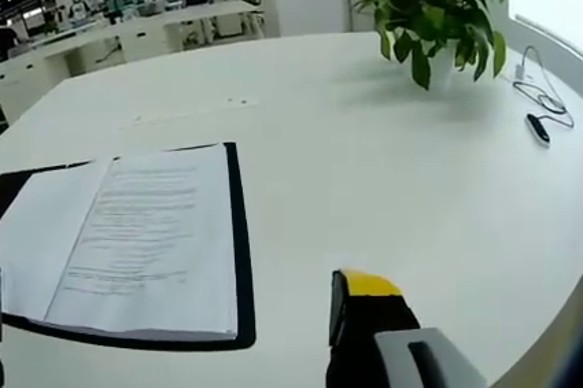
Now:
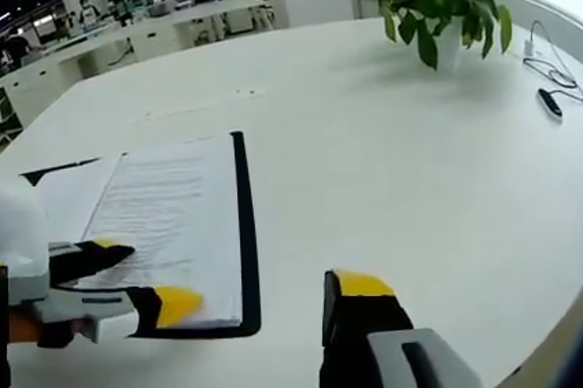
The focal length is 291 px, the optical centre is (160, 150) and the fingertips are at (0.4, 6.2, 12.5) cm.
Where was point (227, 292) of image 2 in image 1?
[222, 305]
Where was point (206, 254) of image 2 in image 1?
[201, 266]
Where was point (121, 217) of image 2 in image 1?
[113, 225]
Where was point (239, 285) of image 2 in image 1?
[234, 298]
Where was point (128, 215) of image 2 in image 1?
[120, 224]
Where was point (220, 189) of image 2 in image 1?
[213, 201]
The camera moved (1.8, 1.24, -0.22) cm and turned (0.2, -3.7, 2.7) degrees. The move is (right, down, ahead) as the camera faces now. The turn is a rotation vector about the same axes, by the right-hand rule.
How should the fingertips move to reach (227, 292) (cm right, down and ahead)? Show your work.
Match in image 1: (222, 305)
Lens distortion: too large to triangulate
Estimated depth ≈ 21.7 cm
Right of the camera ≈ 5.5 cm
Down from the camera ≈ 11.9 cm
From the fingertips = (right, down, depth) - fingertips = (5.5, 11.9, 21.7) - (0.4, 6.2, 12.5) = (5.1, 5.7, 9.2) cm
Would the fingertips close on that exact spot? no
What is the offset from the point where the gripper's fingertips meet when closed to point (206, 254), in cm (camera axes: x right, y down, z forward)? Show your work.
Match in image 1: (201, 266)
Lens distortion: small
Corrected for the turn = (201, 266) rotated by (-0.2, 3.7, -2.7) degrees = (226, 266)
Disparity in x = 226 - 206 = 20 px
Pixels from centre = 226 - 160 = 66 px
Depth = (focal length · move right - pixels from centre · move ahead) / disparity = (291 · 1.8 - 66 · (-0.22)) / 20 = (523.8 - (-14.52)) / 20 = 538.32 / 20 = 26.9 cm
Right of the camera ≈ 4.5 cm
Down from the camera ≈ 10.2 cm
From the fingertips = (right, down, depth) - fingertips = (4.5, 10.2, 26.9) - (0.4, 6.2, 12.5) = (4.1, 4.0, 14.4) cm
Would the fingertips close on that exact spot? no
